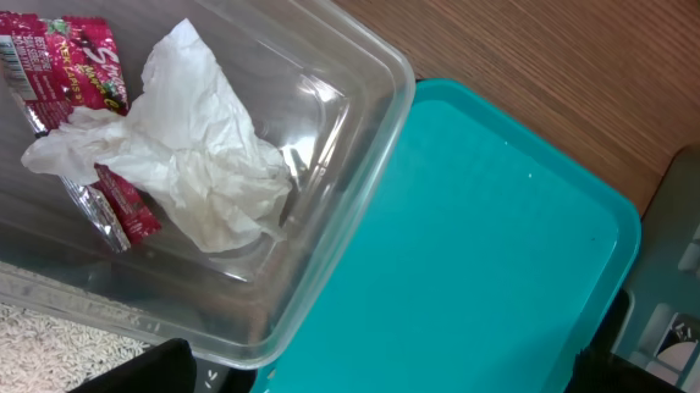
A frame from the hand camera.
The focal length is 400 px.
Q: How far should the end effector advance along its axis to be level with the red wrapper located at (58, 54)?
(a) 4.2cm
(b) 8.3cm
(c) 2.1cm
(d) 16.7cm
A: d
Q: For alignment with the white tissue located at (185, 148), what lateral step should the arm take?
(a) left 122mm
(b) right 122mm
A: a
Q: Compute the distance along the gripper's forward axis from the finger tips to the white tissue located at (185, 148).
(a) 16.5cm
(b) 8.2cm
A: a
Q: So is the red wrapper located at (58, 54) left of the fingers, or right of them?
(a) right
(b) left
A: b
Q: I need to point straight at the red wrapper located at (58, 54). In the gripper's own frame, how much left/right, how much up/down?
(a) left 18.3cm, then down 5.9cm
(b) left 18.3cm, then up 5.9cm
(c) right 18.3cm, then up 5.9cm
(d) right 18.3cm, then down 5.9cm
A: b
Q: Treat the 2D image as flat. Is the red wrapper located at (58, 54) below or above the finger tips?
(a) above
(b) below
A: a
